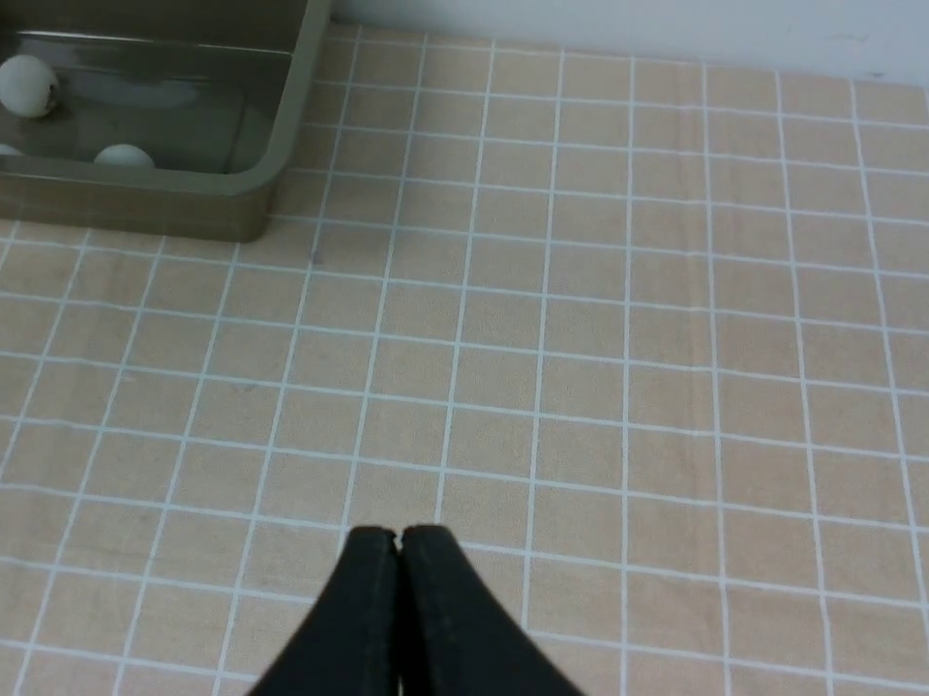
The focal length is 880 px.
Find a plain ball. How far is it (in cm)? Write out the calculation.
Position in the image: (25, 80)
Edge pixels: (26, 55), (26, 117)
Size in the image = 117 - 55 = 62 px
Real size: about 4.0 cm
Distance from the camera = focal length * real size / size in the image = 880 * 4.0 / 62 = 56.8 cm
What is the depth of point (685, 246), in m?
0.536
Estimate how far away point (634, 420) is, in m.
0.483
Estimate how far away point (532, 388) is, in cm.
49.5
